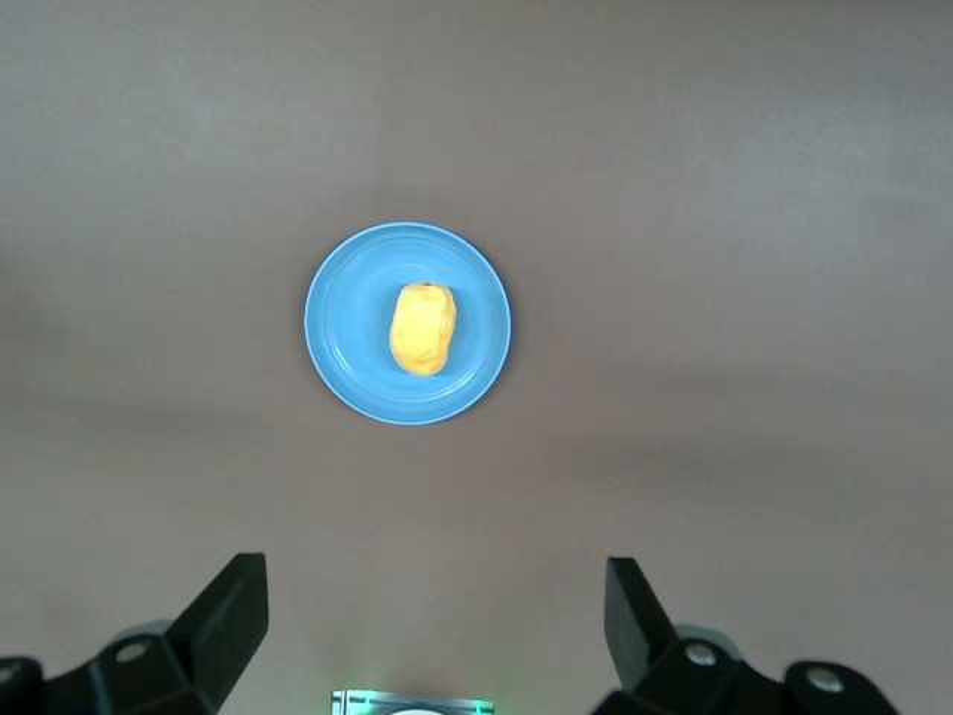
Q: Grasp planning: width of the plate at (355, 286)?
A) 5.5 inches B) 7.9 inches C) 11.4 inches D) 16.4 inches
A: B
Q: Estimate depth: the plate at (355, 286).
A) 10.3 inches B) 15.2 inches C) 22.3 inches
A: C
